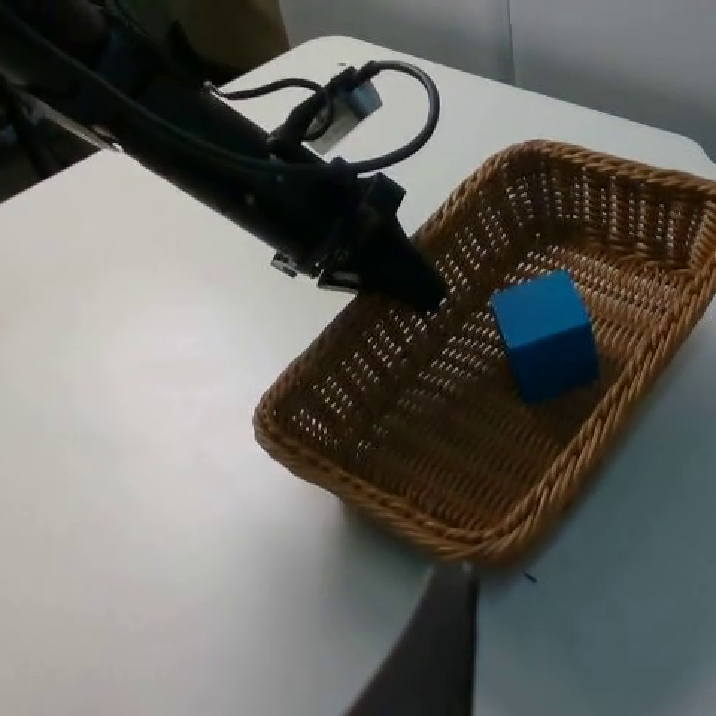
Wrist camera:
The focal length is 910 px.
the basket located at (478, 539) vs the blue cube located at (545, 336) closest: The basket
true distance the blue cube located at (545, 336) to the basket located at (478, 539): 15.1 centimetres
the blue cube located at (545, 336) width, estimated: 5.3 centimetres
